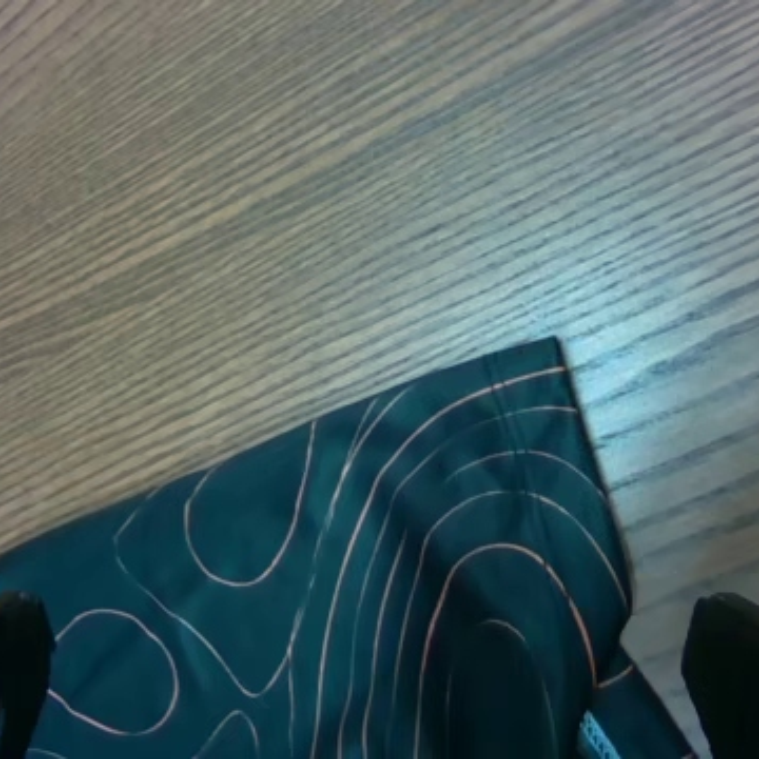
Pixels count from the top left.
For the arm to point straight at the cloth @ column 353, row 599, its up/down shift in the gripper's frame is 73 mm down.
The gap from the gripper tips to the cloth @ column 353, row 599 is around 112 mm.
